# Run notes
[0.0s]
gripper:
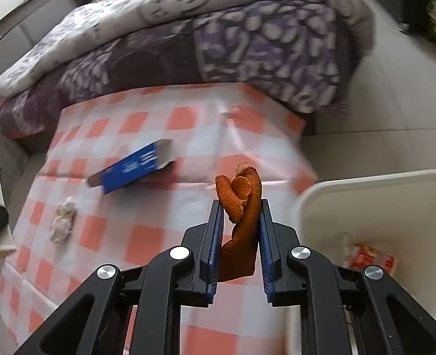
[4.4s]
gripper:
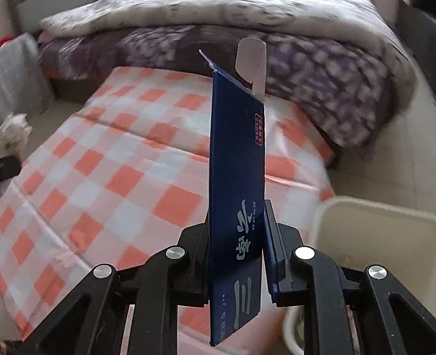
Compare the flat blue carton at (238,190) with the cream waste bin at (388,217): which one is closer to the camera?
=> the flat blue carton
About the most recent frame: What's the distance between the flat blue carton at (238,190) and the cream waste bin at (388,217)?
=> approx. 308 mm
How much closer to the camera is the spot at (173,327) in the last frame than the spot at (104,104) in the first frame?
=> 486 mm
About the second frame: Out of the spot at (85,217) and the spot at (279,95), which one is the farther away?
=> the spot at (279,95)
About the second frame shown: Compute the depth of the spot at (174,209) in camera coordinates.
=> approx. 337 mm
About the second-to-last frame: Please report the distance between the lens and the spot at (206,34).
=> approx. 412 mm
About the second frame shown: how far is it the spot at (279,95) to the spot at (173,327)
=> approx. 531 mm
